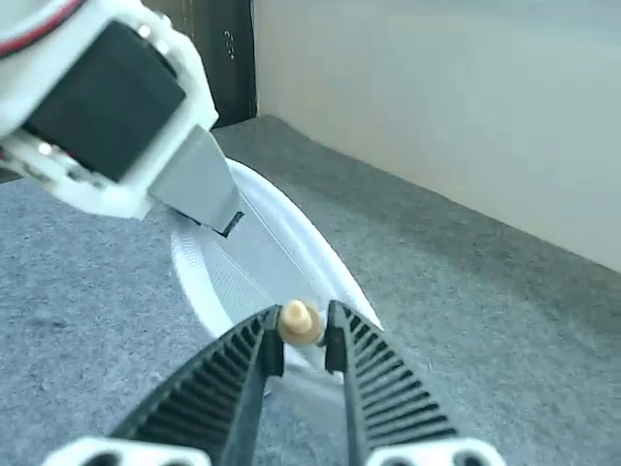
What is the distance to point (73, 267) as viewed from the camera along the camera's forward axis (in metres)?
0.41

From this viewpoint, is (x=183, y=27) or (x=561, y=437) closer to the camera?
(x=561, y=437)

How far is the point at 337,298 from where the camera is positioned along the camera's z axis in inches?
5.88

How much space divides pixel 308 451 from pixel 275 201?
18.5cm

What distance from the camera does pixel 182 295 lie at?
38.1 cm

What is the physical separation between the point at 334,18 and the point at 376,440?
0.61m

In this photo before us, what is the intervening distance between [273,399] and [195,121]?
0.742ft

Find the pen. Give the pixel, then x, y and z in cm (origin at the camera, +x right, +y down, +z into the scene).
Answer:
(298, 320), at (-0.6, 2.3, 11.7)

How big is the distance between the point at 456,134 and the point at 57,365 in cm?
44.9

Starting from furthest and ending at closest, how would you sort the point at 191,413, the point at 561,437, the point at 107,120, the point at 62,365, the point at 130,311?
the point at 130,311, the point at 62,365, the point at 561,437, the point at 107,120, the point at 191,413

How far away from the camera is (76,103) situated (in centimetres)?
10.0

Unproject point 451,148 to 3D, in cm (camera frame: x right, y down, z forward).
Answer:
(15.4, -10.1, 51.9)

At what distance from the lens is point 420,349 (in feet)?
1.11

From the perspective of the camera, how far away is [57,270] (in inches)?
15.96

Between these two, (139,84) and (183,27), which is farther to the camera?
(183,27)

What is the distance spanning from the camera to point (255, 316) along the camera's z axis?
120mm

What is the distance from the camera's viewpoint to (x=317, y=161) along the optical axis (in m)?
0.62

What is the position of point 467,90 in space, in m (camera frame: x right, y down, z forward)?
(0.160, -0.157, 0.484)
